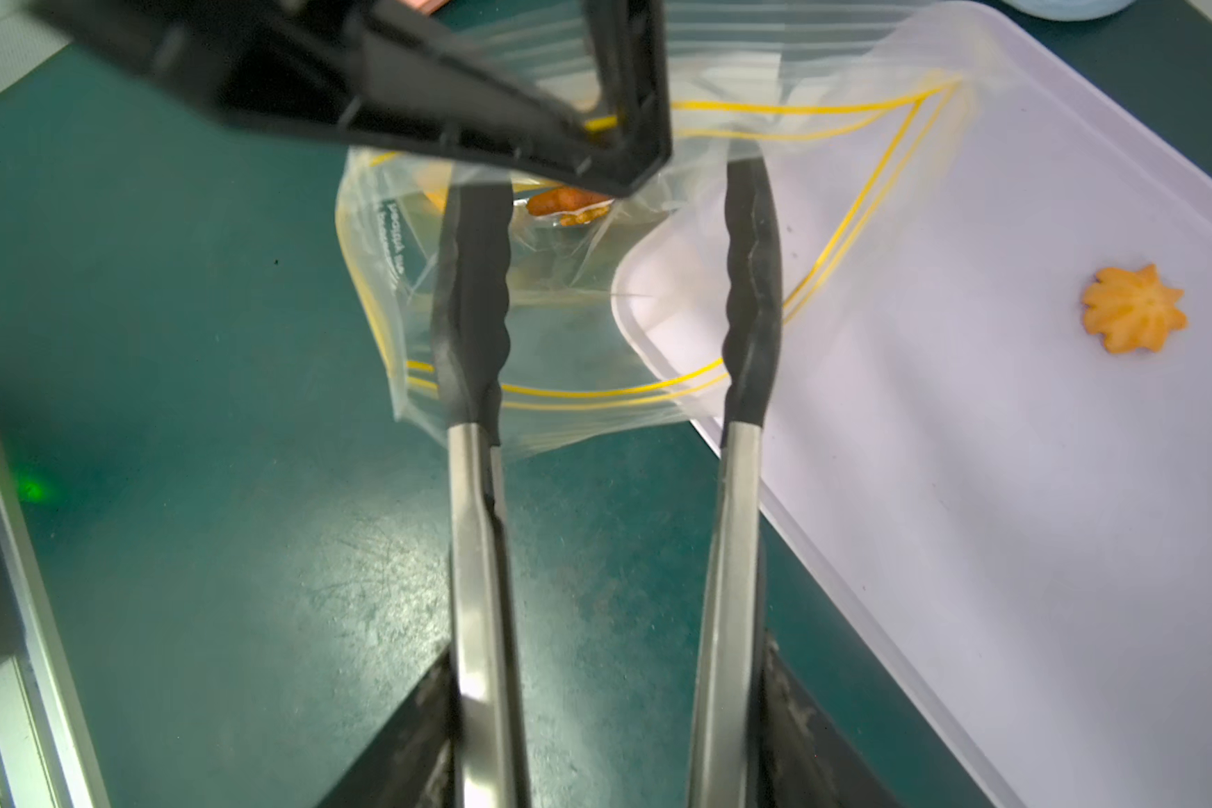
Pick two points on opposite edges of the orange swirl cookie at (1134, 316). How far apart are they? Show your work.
Actual size ≈ 3.5 cm
Endpoints: (1133, 272), (1136, 348)
Apparent size = √((1136 − 1133)² + (348 − 272)²) = 76 px
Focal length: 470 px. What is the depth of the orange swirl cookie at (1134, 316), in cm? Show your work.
Distance from the camera = focal length × actual size ÷ apparent size = 470 × 3.5 ÷ 76 = 21.6 cm
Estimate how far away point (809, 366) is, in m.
0.248
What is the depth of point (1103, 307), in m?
0.232
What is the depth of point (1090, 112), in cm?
25.9
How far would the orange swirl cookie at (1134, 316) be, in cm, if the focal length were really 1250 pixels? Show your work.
Distance from the camera = focal length × actual size ÷ apparent size = 1250 × 3.5 ÷ 76 = 57.6 cm
